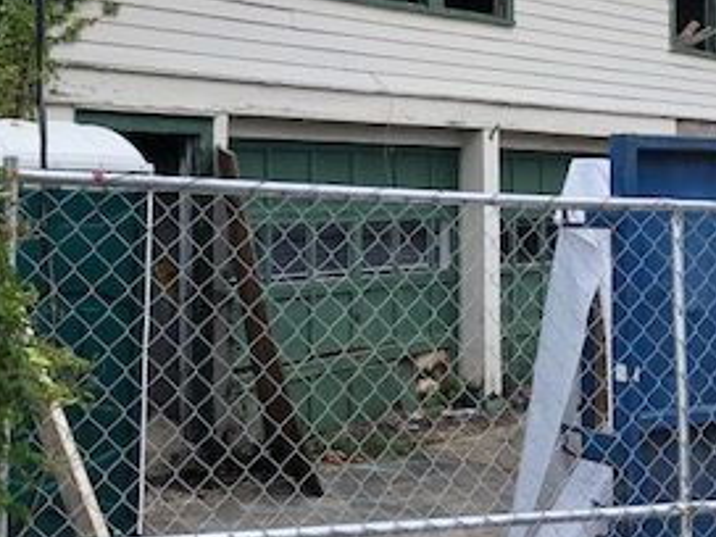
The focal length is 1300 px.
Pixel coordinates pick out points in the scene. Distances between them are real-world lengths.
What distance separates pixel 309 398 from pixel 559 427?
17.3 ft

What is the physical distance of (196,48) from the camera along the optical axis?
9.33m

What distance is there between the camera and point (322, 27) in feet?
33.5

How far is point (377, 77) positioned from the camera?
10639mm

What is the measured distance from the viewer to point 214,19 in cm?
946

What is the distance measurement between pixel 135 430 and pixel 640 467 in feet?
11.2

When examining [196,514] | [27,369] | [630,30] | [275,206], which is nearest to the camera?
[27,369]

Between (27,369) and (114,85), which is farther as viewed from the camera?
(114,85)

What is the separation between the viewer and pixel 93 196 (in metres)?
6.57

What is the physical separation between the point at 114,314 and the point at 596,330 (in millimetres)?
3135

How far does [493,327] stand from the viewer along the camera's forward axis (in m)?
11.5

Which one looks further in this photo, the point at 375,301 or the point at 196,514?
the point at 375,301

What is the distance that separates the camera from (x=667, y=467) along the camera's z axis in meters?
4.26

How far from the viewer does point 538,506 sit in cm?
466

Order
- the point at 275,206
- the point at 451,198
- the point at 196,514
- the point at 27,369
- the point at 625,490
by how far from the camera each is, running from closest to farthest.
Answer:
the point at 27,369
the point at 451,198
the point at 625,490
the point at 196,514
the point at 275,206

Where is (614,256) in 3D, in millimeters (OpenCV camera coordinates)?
(844, -38, 4238)

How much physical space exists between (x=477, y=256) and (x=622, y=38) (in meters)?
3.48

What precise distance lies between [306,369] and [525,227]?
124 inches

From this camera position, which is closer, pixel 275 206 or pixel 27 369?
pixel 27 369

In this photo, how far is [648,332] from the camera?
13.9 feet

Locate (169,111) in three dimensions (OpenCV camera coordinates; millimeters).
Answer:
(-1302, -1099, 9220)

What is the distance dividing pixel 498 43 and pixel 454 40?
25.4 inches

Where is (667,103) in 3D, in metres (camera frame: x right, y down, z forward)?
(3.34, -1.77, 13.79)
